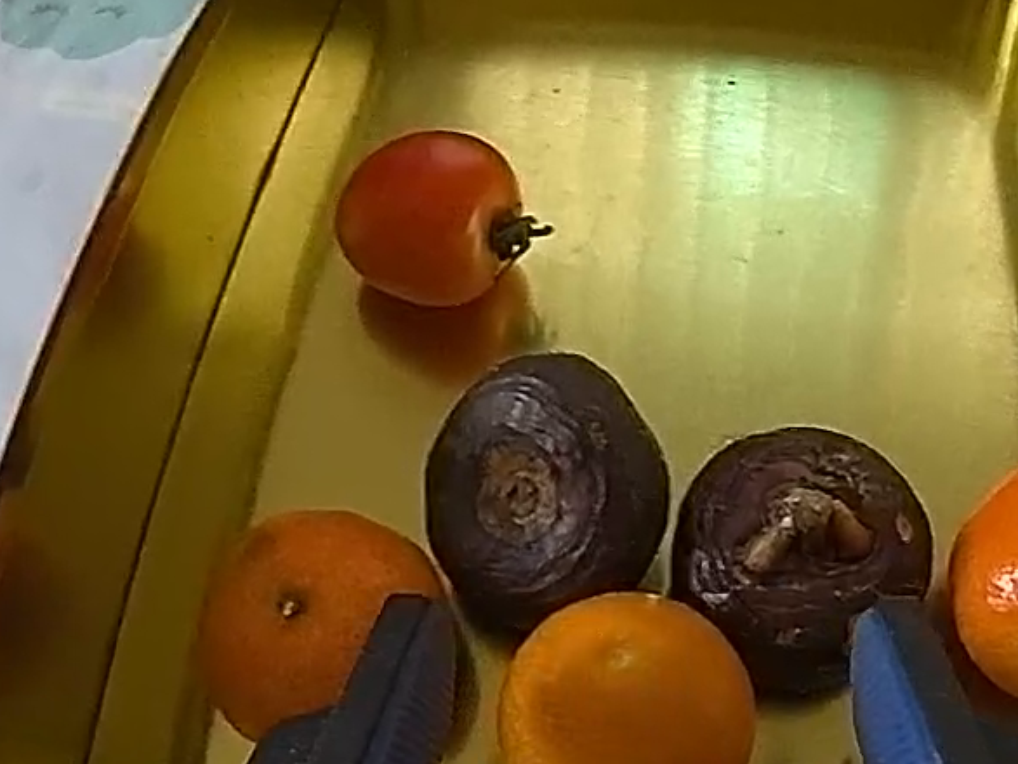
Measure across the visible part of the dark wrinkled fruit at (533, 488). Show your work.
Real size ≈ 3.7 cm
Opposite edges: (425, 533), (653, 439)
Size in pixels = √((653 - 425)² + (533 - 439)²) = 247 px
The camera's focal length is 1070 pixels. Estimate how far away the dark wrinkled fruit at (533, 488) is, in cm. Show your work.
Distance from the camera = focal length × real size / size in pixels = 1070 × 3.7 / 247 = 16.0 cm
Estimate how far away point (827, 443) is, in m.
0.162
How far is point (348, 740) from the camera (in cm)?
8.6
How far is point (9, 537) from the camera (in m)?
0.124
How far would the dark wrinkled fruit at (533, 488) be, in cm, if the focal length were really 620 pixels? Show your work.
Distance from the camera = focal length × real size / size in pixels = 620 × 3.7 / 247 = 9.3 cm
